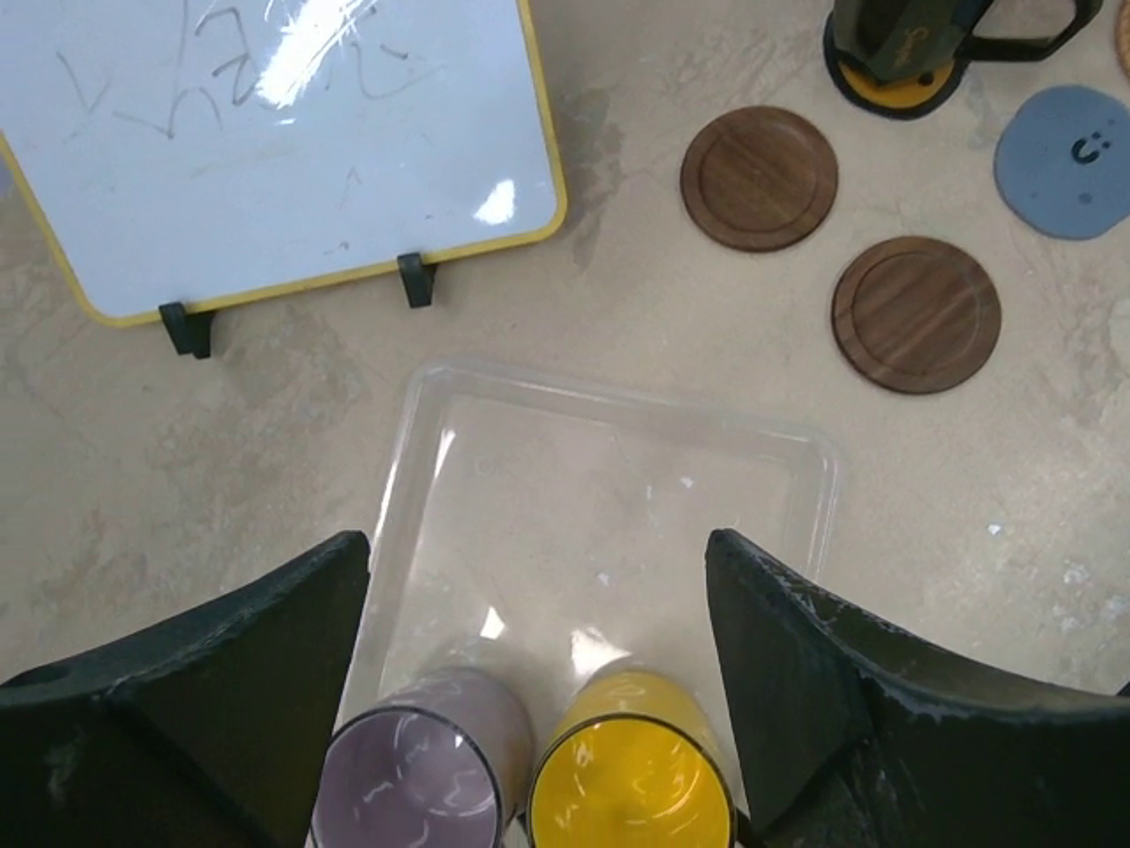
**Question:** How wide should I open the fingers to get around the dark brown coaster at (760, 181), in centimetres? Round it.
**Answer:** 9 cm

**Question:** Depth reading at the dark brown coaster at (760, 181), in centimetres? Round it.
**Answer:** 40 cm

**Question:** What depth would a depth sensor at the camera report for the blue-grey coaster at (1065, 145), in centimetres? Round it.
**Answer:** 38 cm

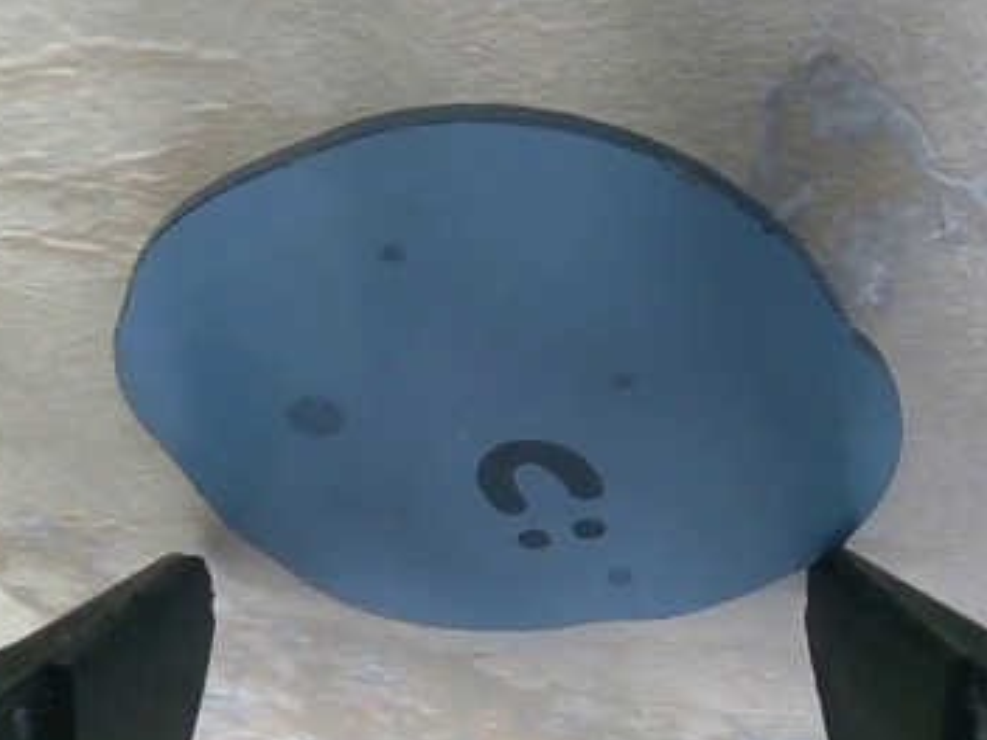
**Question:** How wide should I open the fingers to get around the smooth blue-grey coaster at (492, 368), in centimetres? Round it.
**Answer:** 9 cm

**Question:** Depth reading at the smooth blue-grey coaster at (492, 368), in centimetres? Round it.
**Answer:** 12 cm

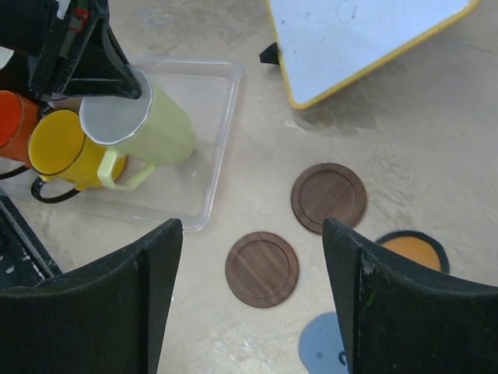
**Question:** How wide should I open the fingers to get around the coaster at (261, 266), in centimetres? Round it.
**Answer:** 9 cm

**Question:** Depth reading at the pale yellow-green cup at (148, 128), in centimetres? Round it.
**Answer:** 29 cm

